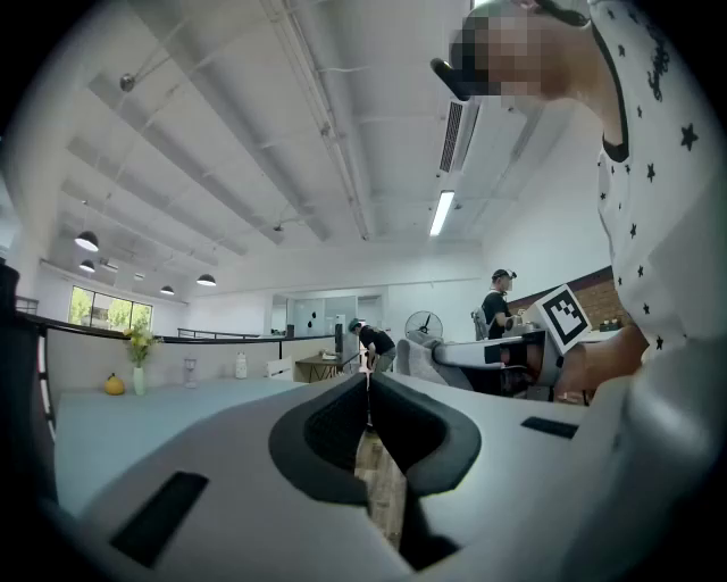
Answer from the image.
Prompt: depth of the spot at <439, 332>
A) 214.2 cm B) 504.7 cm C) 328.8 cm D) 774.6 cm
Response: C

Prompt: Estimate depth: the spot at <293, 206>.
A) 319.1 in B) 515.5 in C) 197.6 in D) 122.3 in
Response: D

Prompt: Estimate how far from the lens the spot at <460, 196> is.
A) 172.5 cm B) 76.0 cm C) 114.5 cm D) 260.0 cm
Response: D

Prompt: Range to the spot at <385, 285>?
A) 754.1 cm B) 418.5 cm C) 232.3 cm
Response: B

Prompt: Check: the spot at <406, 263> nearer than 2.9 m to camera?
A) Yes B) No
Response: B

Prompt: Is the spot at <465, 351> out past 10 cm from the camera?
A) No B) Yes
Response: B

